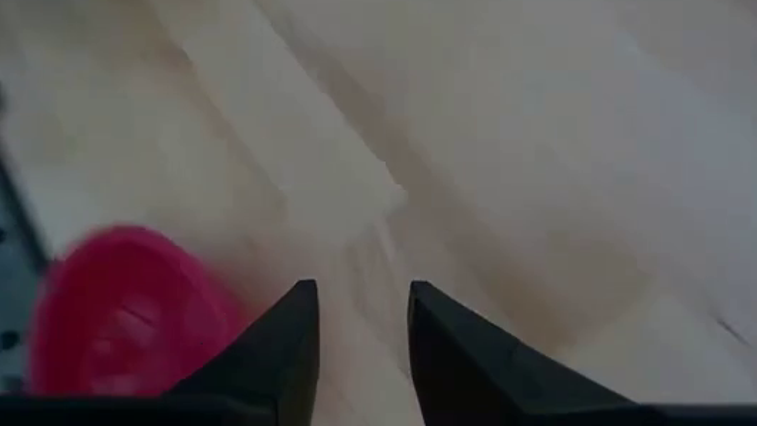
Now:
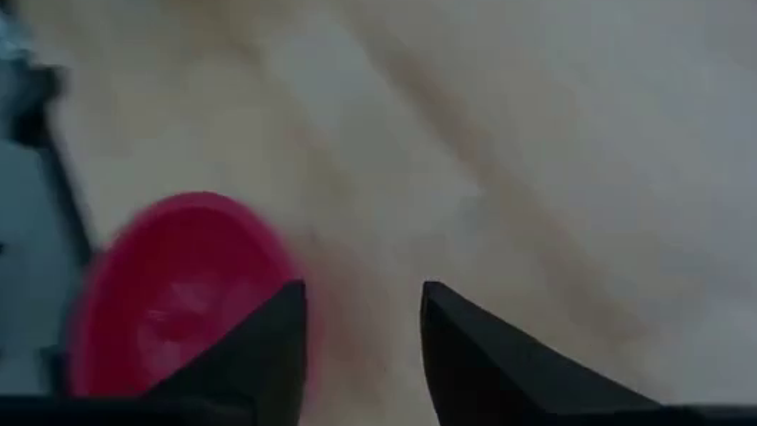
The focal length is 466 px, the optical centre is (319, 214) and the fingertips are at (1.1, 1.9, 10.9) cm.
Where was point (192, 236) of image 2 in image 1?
[124, 264]
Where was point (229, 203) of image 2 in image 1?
[149, 235]
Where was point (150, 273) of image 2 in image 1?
[92, 300]
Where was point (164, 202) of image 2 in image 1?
[96, 234]
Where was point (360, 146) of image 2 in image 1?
[286, 150]
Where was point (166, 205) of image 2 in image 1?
[97, 237]
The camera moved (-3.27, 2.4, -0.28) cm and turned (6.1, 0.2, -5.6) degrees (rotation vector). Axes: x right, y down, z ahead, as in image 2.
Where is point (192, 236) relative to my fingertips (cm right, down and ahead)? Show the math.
Match in image 1: (124, 264)
Lens distortion: small
Without the rotation = (124, 264) rotated by (-6.1, -0.2, 5.6) degrees = (113, 295)
Disparity in x = 113 − 192 = -79 px
Pixels from centre = 113 − 319 = -206 px
Depth = (focal length × move right − pixels from centre × move ahead) / disparity = (466 × (-3.27) − (-206) × (-0.28)) / (-79) = (-1523.82 − 57.68) / (-79) = -1581.5 / (-79) = 20.0 cm
Right of the camera = (x − centre x) × depth / focal length = (192 − 319) × 20.0 / 466 = -5.5 cm
Down from the camera = (y − centre y) × depth / focal length = (236 − 214) × 20.0 / 466 = 0.9 cm
Offset = (right, down, depth) − fingertips = (-5.5, 0.9, 20.0) − (1.1, 1.9, 10.9) = (-6.6, -1.0, 9.1) cm
Between the fingers? no
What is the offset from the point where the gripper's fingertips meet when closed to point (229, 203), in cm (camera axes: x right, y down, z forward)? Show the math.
Match in image 1: (149, 235)
Lens distortion: small
Without the rotation = (149, 235) rotated by (-6.1, -0.2, 5.6) degrees = (142, 268)
Disparity in x = 142 − 229 = -87 px
Pixels from centre = 142 − 319 = -177 px
Depth = (focal length × move right − pixels from centre × move ahead) / disparity = (466 × (-3.27) − (-177) × (-0.28)) / (-87) = (-1523.82 − 49.56) / (-87) = -1573.38 / (-87) = 18.1 cm
Right of the camera = (x − centre x) × depth / focal length = (229 − 319) × 18.1 / 466 = -3.5 cm
Down from the camera = (y − centre y) × depth / focal length = (203 − 214) × 18.1 / 466 = -0.4 cm
Offset = (right, down, depth) − fingertips = (-3.5, -0.4, 18.1) − (1.1, 1.9, 10.9) = (-4.6, -2.3, 7.2) cm
Between the fingers? no
